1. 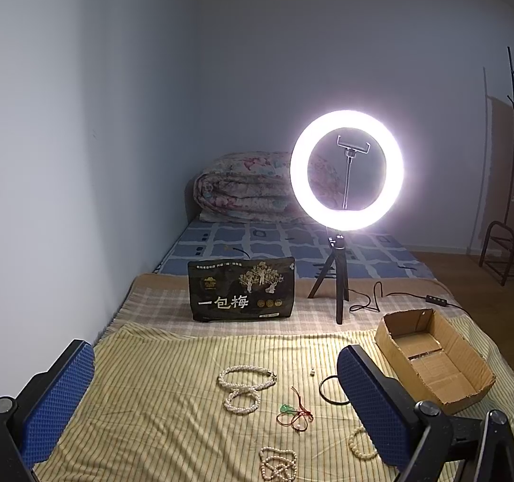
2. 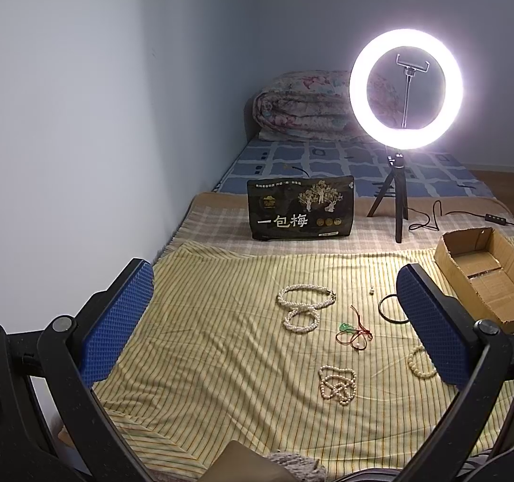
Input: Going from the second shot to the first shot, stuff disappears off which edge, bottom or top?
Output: bottom
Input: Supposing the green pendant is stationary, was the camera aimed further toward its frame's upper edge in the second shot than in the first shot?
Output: no
